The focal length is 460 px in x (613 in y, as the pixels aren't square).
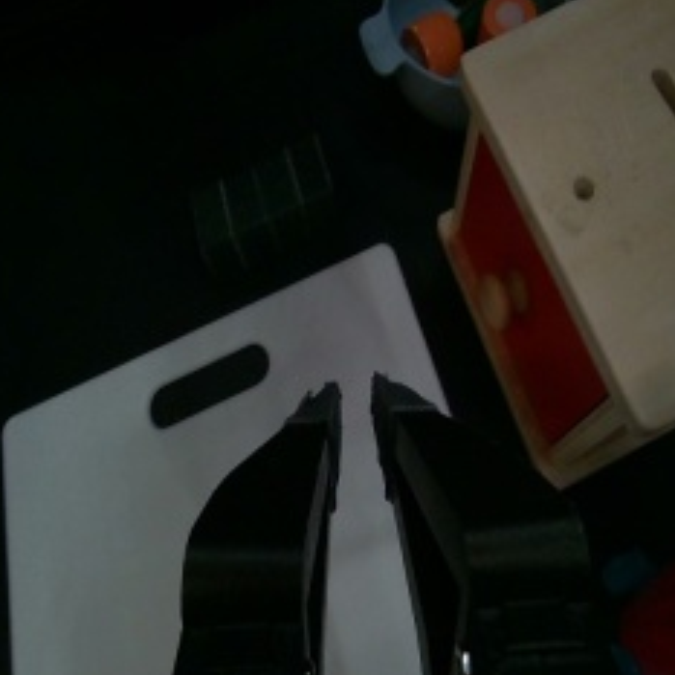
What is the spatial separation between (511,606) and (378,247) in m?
0.262

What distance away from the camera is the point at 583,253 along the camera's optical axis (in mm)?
179

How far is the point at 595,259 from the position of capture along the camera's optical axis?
178mm

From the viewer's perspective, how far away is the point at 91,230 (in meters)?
0.349

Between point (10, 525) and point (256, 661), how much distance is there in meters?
0.292

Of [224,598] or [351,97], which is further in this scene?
[351,97]

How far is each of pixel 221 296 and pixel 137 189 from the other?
108mm

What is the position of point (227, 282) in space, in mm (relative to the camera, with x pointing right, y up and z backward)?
(-78, 29, -321)

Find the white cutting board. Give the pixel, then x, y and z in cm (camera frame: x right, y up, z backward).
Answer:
(166, 557), at (-10.1, -9.7, -26.5)

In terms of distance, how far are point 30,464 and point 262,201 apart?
198 mm

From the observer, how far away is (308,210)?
300 millimetres

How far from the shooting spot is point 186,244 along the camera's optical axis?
33.7cm

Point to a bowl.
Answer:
(427, 21)

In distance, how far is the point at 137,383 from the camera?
0.995ft

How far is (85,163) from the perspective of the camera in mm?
372

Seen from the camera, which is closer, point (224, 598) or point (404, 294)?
point (224, 598)

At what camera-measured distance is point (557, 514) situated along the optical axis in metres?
0.075

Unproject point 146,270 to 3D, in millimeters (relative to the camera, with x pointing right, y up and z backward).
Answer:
(-140, 37, -332)

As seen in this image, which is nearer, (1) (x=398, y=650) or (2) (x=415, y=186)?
(1) (x=398, y=650)
